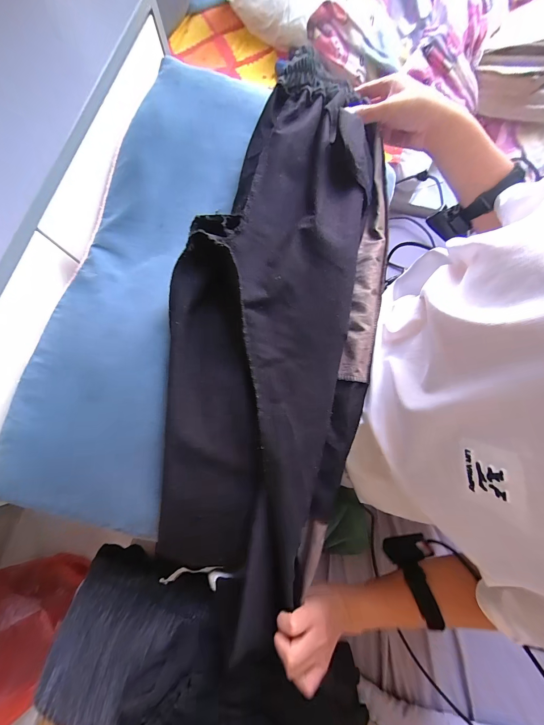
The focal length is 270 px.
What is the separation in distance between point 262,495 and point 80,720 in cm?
46.2

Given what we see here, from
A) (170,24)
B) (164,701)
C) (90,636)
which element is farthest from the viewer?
(170,24)

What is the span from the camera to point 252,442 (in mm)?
310

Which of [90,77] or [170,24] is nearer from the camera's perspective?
[90,77]

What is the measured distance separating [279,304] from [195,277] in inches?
3.88

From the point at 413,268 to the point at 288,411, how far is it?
0.961ft

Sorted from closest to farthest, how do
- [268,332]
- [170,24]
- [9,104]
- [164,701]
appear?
[268,332]
[164,701]
[9,104]
[170,24]

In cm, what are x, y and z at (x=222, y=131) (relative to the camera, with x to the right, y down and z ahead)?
(-7.3, -34.3, 40.0)

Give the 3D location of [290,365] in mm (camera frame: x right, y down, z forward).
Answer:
(21, 3, 315)

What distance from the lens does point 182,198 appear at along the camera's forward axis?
386 mm

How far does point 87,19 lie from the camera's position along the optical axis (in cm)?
46.4

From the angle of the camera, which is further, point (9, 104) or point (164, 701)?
point (9, 104)

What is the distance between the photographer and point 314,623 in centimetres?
34.2

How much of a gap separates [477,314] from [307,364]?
0.164m

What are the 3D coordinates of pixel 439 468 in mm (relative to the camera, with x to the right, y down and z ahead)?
(155, 98, 250)

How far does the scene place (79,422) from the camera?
0.328 metres

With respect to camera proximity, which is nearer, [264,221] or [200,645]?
[264,221]

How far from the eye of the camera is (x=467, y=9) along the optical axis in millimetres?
505

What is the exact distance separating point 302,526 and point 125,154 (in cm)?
56.3

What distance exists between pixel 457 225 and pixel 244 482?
1.640 feet

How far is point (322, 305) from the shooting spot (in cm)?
32.2

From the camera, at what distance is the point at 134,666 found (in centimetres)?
39.4

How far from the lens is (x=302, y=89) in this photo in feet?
1.155
